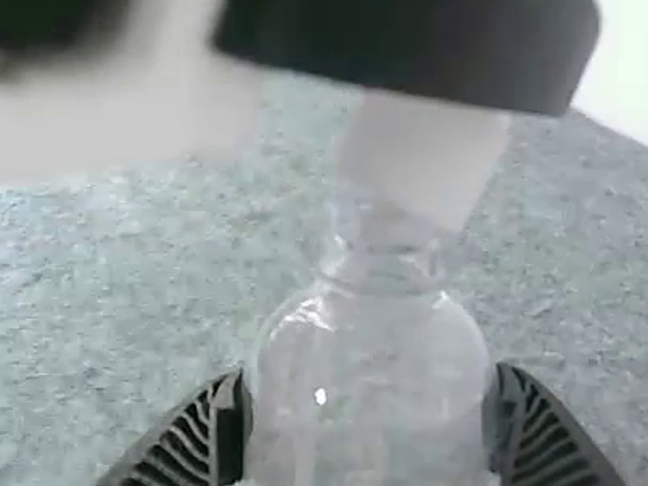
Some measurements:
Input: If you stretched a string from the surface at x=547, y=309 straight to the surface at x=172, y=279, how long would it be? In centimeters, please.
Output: 16.7
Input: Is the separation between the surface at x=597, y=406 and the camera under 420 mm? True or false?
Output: true
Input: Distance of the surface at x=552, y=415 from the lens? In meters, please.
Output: 0.108
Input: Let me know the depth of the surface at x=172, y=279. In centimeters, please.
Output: 33.1
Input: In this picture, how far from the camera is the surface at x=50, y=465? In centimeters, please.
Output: 26.5
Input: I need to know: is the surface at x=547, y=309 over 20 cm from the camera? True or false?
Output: true
